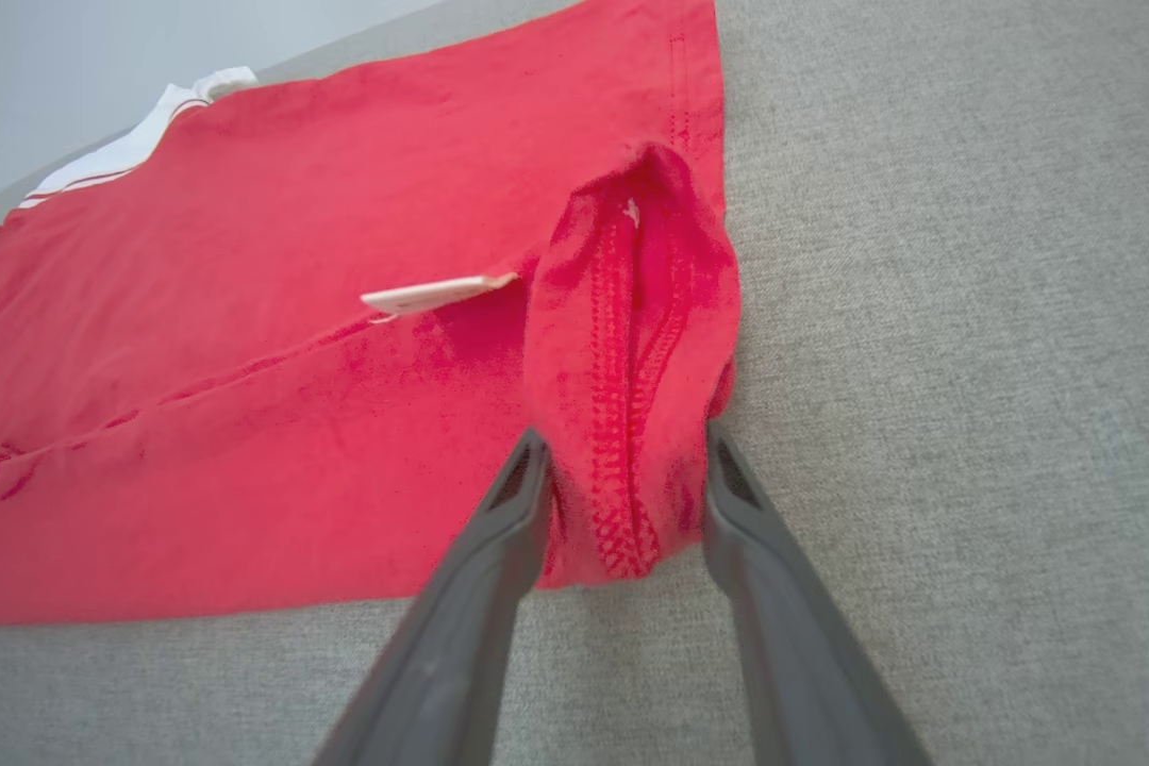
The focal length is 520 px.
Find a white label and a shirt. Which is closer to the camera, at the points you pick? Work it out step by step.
White label: at (435, 295), depth ≈ 14.4 cm
Shirt: at (279, 267), depth ≈ 19.8 cm
Compare the depths: 14.4 < 19.8
Closer to the camera: white label
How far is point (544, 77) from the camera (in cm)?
21.2
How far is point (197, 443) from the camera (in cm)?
17.2
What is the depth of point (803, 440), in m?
0.128
